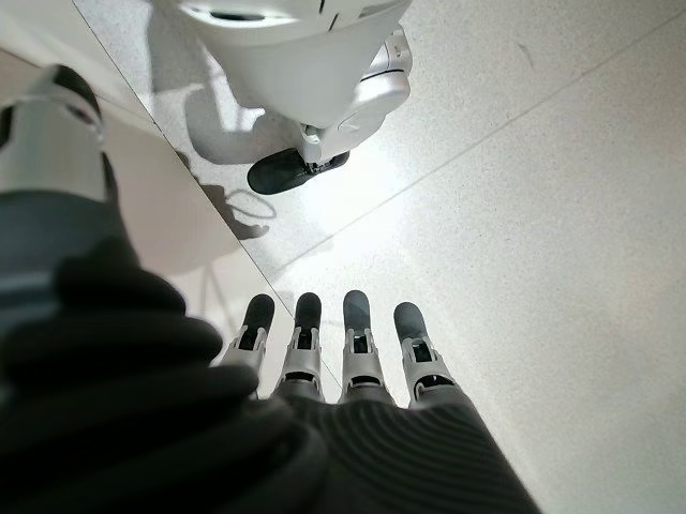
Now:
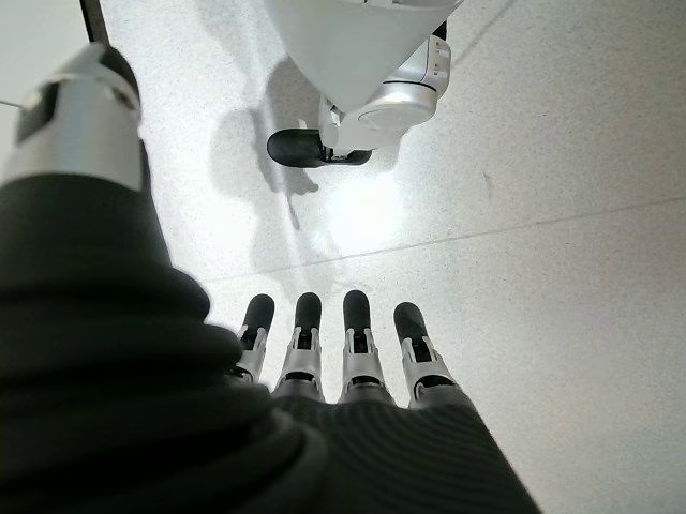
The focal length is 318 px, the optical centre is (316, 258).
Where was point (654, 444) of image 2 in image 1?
out of view
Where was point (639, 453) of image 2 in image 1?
out of view
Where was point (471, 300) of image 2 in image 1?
[550, 176]
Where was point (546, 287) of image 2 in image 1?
[612, 135]
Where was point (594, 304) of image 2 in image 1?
[658, 135]
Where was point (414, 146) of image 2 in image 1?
[441, 43]
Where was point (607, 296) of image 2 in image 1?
[665, 123]
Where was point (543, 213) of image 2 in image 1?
[583, 64]
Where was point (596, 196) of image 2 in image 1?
[619, 33]
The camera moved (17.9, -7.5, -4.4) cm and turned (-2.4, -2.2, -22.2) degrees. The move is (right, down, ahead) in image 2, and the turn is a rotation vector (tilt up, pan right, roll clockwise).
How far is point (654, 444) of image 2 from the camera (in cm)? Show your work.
Same point in image 1: out of view, so can't triangulate
Depth ≈ 62.9 cm
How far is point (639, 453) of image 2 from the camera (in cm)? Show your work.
Same point in image 1: out of view, so can't triangulate
Depth ≈ 63.4 cm
